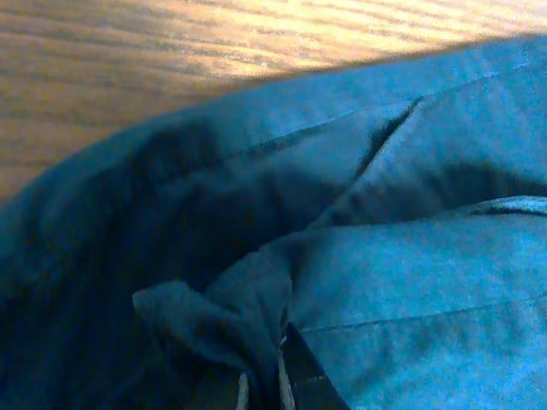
* **navy cloth in view:** Yes.
* **pixel (495, 100) distance from viewpoint:** 184 millimetres.
